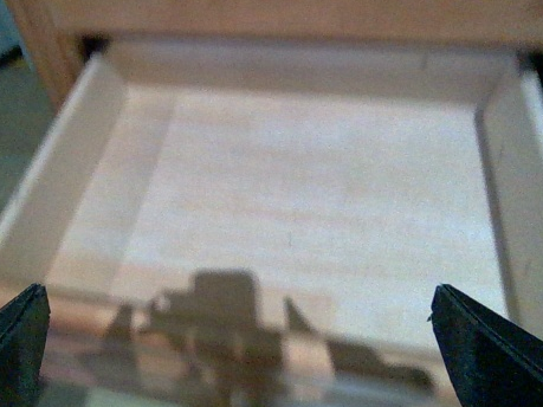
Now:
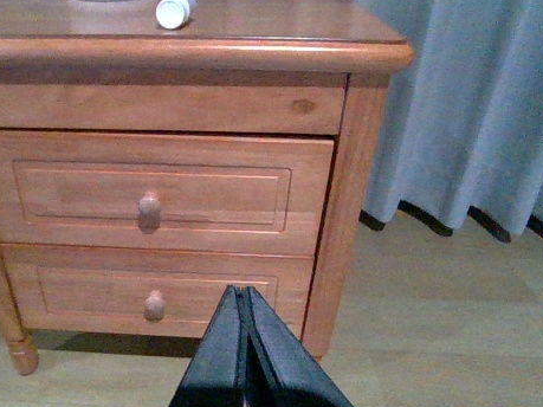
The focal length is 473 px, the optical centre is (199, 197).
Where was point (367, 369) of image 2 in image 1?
hidden
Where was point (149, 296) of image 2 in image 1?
hidden
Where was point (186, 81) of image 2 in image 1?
out of view
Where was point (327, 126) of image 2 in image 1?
out of view
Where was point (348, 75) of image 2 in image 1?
out of view
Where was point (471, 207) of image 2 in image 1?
out of view
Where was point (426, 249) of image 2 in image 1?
out of view
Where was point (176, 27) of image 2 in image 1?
out of view
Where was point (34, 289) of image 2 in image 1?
hidden
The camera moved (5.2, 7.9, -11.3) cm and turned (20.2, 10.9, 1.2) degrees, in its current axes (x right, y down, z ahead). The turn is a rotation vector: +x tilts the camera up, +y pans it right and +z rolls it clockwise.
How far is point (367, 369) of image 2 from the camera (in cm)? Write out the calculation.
In image 1: hidden, so can't triangulate
Estimated depth ~ 72.7 cm
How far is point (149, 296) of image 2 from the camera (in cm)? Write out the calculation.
In image 1: hidden, so can't triangulate
Estimated depth ~ 61.3 cm
